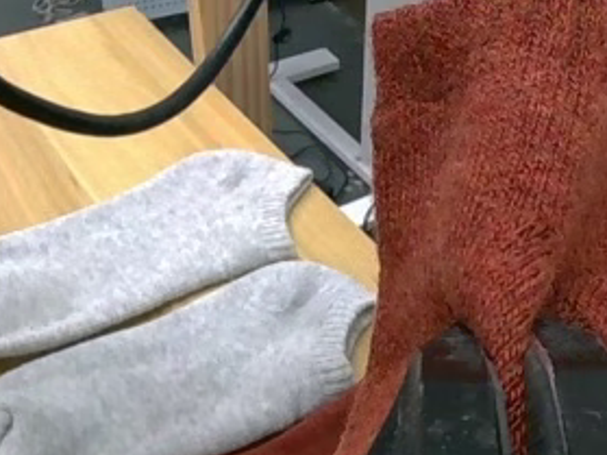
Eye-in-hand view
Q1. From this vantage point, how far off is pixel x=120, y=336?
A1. about 0.38m

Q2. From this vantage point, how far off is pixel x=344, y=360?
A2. about 0.36m

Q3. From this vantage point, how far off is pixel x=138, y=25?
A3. about 0.61m

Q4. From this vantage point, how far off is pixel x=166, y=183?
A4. about 0.46m

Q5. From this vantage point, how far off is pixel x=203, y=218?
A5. about 0.44m

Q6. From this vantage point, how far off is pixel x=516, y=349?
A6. about 0.09m

